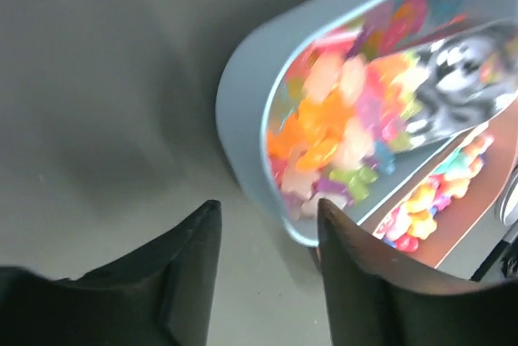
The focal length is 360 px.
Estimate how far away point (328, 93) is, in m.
0.16
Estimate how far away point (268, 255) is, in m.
0.21
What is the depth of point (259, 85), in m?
0.12
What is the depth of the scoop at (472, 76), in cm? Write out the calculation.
Physical span ≈ 5.6 cm
Endpoints: (456, 23), (487, 121)
Span in the image = sqrt((487 - 456)^2 + (121 - 23)^2) = 103 px
Depth = focal length * physical span / span in the image = 360 * 5.6 / 103 = 19.6 cm
